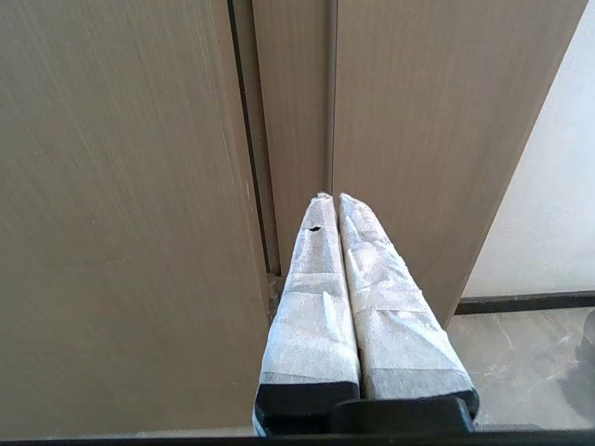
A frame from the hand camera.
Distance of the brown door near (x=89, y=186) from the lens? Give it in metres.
Depth: 0.313 metres.

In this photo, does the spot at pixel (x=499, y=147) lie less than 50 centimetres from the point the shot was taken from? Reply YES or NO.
YES

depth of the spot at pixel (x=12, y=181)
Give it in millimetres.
Its depth is about 306 millimetres.

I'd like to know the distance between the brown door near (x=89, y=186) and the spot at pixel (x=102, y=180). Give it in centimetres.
Roughly 1.3 centimetres in a straight line.

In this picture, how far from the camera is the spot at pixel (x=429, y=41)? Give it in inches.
11.7 inches or so.

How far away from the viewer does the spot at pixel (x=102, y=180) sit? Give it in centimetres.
The camera is 30.9 centimetres from the spot at pixel (x=102, y=180).

